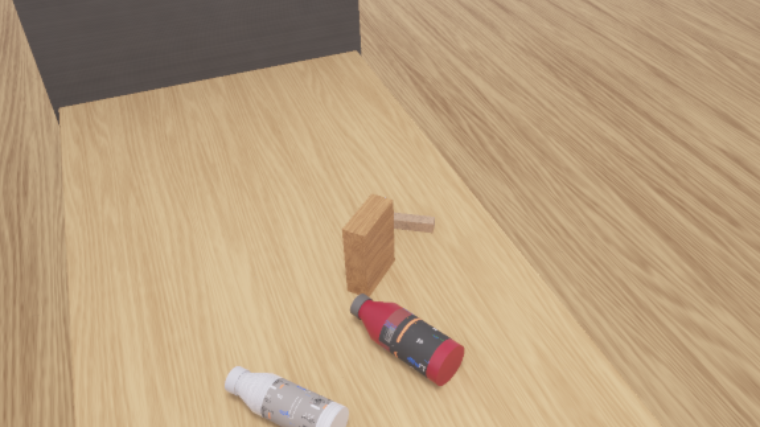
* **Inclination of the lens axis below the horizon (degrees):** 40 deg
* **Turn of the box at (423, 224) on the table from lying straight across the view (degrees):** 12 deg
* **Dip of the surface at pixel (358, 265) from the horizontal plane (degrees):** 90 deg
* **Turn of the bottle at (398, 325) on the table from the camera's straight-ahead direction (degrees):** 46 deg
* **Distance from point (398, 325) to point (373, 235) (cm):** 12 cm
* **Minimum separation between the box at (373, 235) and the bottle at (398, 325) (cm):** 2 cm
